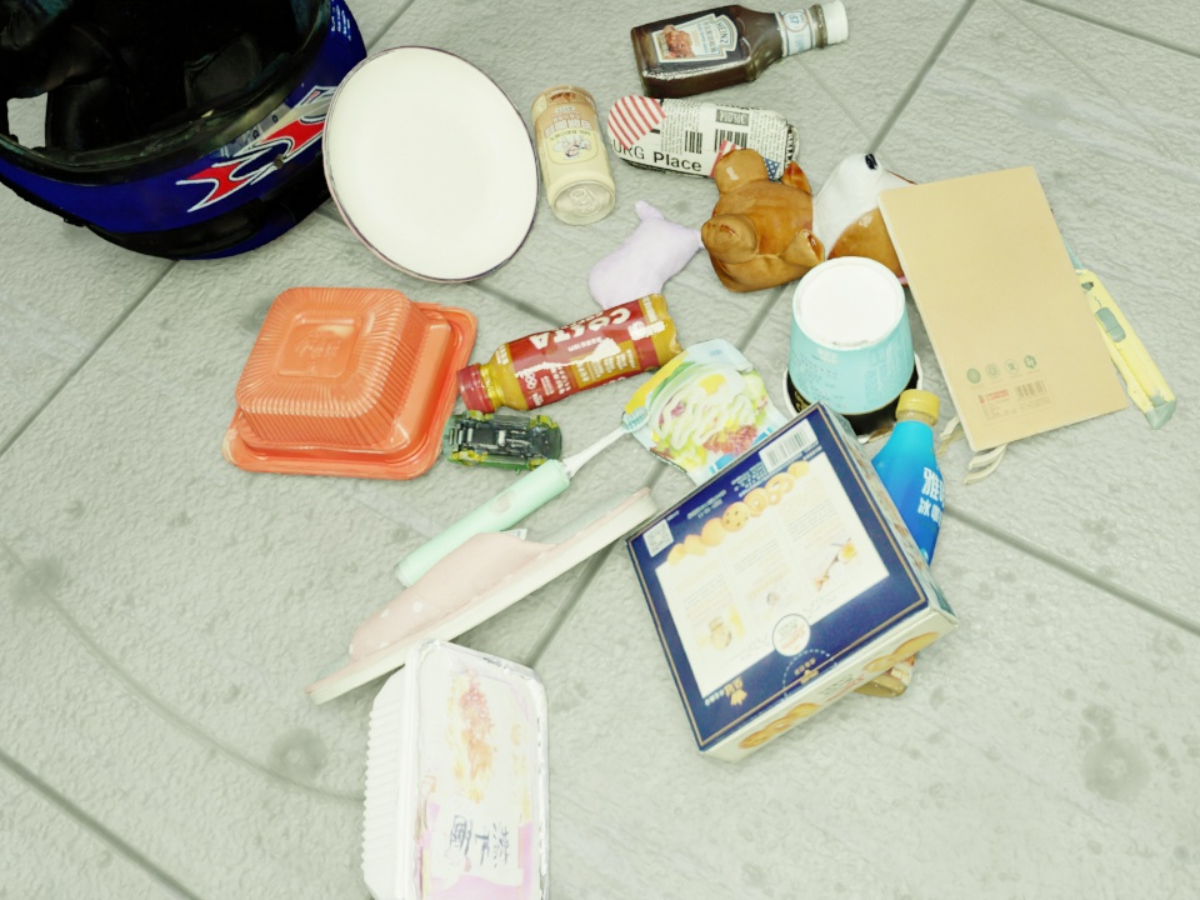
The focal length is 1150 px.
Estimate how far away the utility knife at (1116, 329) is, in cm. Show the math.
Edges: (1069, 251), (1172, 416)
Physical span parallel to the image plane ≈ 15.3 cm
Apparent span = √((1172 − 1069)² + (416 − 251)²) = 195 px
Depth = focal length × physical span / apparent span = 1150 × 15.3 / 195 = 90.2 cm
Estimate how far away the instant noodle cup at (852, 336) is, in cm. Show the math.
Edges: (858, 257), (858, 436)
Physical span parallel to the image plane ≈ 13.4 cm
Apparent span = 436 − 257 = 179 px
Depth = focal length × physical span / apparent span = 1150 × 13.4 / 179 = 86.1 cm
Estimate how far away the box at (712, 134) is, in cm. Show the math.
Edges: (607, 127), (797, 150)
Physical span parallel to the image plane ≈ 16.3 cm
Apparent span = √((797 − 607)² + (150 − 127)²) = 191 px
Depth = focal length × physical span / apparent span = 1150 × 16.3 / 191 = 98.1 cm
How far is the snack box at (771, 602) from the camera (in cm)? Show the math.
Edges: (664, 652), (899, 513)
Physical span parallel to the image plane ≈ 18.4 cm
Apparent span = √((899 − 664)² + (652 − 513)²) = 273 px
Depth = focal length × physical span / apparent span = 1150 × 18.4 / 273 = 77.5 cm
